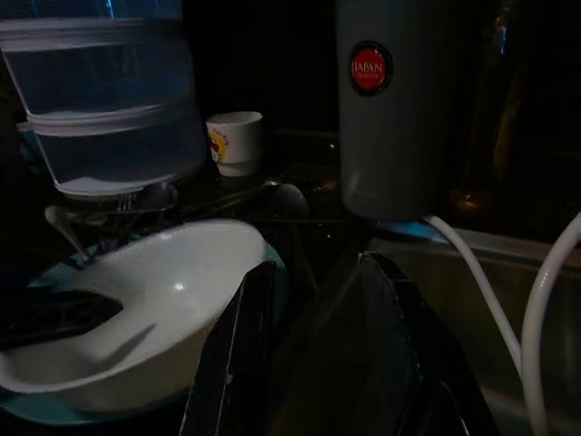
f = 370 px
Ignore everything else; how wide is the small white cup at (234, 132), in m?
Around 0.079 m.
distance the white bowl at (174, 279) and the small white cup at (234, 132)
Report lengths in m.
Around 0.292 m.
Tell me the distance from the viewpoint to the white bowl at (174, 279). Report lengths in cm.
Around 28.8 cm.
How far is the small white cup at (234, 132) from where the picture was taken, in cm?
Around 52.7 cm.
